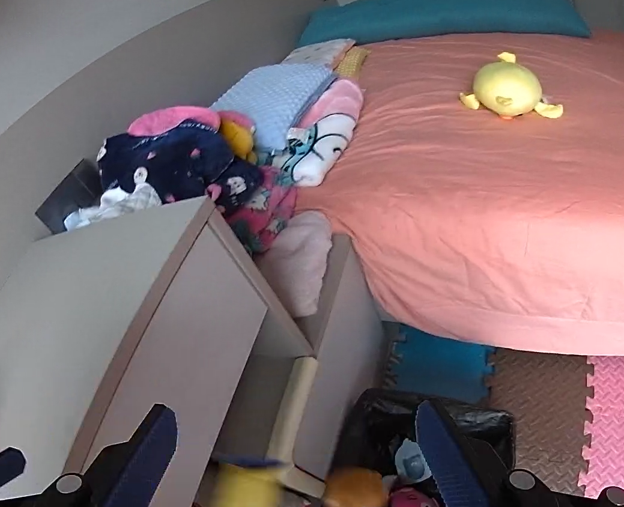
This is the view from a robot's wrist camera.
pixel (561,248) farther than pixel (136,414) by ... 314 millimeters.
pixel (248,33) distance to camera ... 1275 millimeters.
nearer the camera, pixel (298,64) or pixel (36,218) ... Pixel (36,218).
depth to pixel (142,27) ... 822 millimeters.
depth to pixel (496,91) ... 753 millimeters.
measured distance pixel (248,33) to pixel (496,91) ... 985 millimeters.
